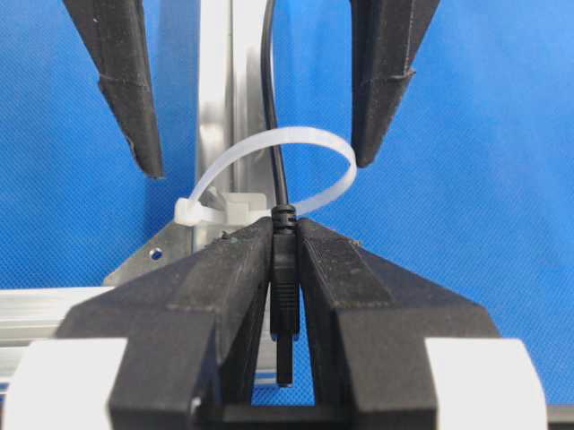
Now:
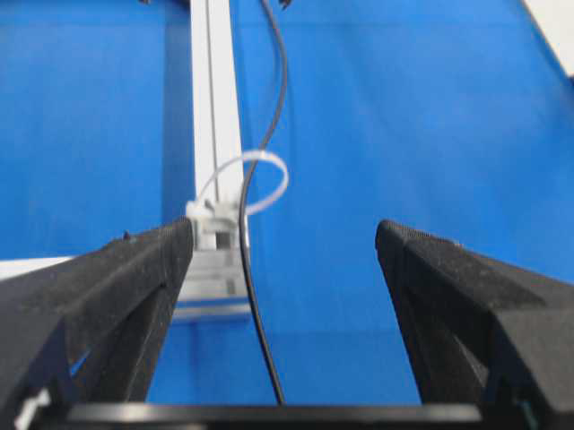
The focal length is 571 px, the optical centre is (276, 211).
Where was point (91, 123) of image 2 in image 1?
[48, 38]
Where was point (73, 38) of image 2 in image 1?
out of view
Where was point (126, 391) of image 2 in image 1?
on the gripper
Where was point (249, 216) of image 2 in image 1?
hidden
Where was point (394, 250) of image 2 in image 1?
on the gripper
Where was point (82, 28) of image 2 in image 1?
out of view
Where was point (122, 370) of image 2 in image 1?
on the gripper
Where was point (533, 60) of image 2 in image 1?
out of view
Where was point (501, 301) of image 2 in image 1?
on the gripper
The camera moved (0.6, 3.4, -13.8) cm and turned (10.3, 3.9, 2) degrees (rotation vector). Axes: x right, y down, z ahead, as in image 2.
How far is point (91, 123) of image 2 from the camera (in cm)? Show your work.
Match in image 1: (48, 38)
Lens distortion: small
With the camera's turn undone = (48, 38) rotated by (-10.3, -3.9, -2) degrees = (7, 151)
Shift in x = 7 − 91 = -84 px
Pixels from centre = 7 − 276 = -269 px
Depth = (focal length × move right − pixels from centre × move ahead) ÷ shift = (571 × 0.6 − (-269) × (-13.8)) ÷ (-84) = (342.6 − 3712.2) ÷ (-84) = -3369.6 ÷ (-84) = 40.1 cm
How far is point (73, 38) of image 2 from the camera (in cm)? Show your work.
Match in image 1: out of view, so can't triangulate
Depth ≈ 44.9 cm
